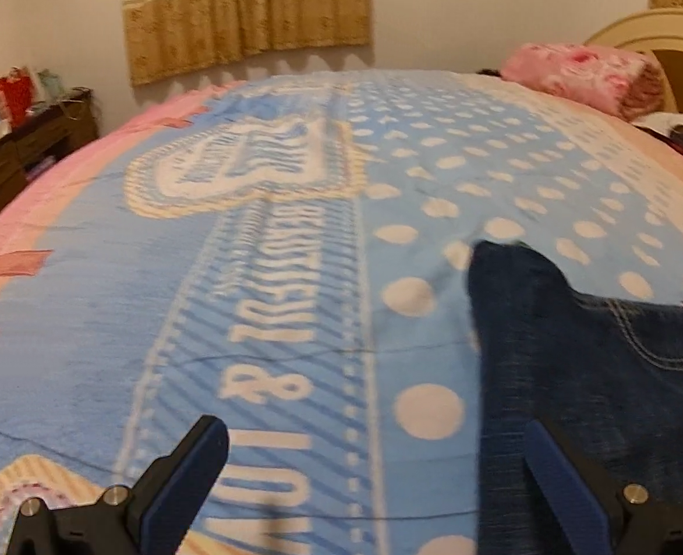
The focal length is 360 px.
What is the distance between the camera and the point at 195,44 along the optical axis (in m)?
1.648

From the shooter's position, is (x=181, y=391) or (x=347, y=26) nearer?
(x=181, y=391)

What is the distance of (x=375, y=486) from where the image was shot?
0.124 metres

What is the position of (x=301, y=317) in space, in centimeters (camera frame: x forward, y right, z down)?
(19.6, -2.2, 2.2)

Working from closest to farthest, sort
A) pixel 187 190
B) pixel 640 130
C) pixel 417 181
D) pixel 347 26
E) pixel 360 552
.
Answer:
pixel 360 552, pixel 417 181, pixel 187 190, pixel 640 130, pixel 347 26

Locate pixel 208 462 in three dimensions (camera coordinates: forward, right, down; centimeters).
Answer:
(8.9, -4.0, 5.3)

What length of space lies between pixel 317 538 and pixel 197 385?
3.76 inches

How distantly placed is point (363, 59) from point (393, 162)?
6.312 feet

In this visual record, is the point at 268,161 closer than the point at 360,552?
No

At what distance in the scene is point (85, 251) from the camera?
0.996ft

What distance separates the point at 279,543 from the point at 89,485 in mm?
105

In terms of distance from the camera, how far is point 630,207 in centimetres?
31.1

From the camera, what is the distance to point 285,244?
259mm

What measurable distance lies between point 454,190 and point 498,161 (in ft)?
0.422

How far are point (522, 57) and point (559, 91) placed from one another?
25.4cm

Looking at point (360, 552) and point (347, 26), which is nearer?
point (360, 552)

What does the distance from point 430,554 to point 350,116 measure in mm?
594

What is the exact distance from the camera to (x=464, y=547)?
100 mm

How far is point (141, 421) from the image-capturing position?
14.9 cm

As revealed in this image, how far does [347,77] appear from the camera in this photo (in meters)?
1.011

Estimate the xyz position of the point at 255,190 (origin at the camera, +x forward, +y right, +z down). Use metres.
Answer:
(0.349, -0.087, -0.090)

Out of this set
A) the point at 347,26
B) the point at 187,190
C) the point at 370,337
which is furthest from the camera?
the point at 347,26

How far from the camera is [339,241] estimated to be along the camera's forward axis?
25.5cm
